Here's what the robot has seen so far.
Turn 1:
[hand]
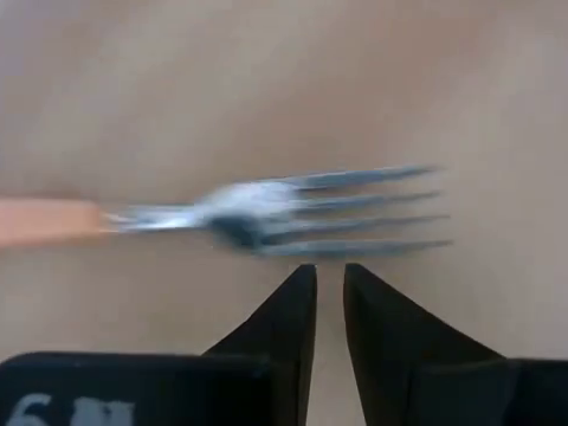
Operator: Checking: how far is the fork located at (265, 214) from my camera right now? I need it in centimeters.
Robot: approx. 12.2 cm
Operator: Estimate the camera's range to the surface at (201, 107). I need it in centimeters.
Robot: approx. 12.8 cm
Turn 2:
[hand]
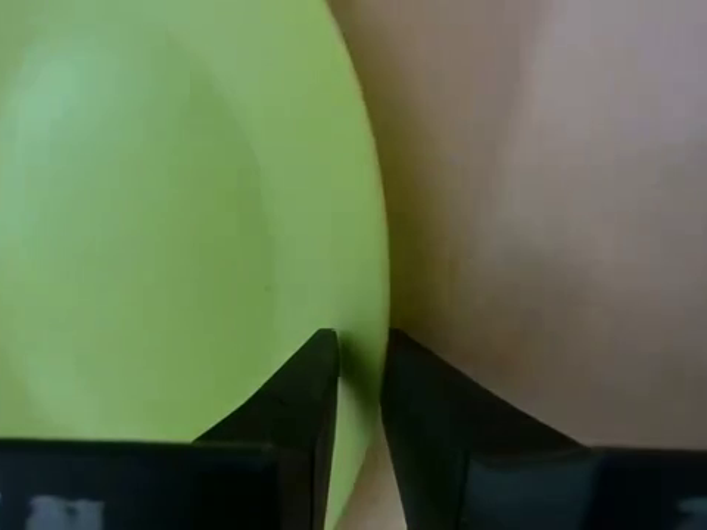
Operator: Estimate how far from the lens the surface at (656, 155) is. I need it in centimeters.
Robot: approx. 8.8 cm
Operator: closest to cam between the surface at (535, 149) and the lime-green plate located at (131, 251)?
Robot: the surface at (535, 149)
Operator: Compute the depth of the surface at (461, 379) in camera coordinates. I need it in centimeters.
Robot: approx. 8.1 cm
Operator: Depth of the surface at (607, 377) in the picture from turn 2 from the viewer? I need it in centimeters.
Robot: approx. 9.5 cm
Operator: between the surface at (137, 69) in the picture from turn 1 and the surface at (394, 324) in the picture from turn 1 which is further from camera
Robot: the surface at (137, 69) in the picture from turn 1
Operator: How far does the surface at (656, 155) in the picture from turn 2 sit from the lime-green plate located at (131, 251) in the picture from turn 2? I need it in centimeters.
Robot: approx. 14.0 cm
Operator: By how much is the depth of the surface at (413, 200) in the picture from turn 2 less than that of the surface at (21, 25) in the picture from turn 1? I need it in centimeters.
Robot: 2.3 cm
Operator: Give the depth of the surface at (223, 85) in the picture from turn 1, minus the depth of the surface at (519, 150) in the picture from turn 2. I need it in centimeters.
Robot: 2.9 cm
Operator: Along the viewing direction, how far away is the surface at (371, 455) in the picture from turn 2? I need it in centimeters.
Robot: approx. 12.0 cm
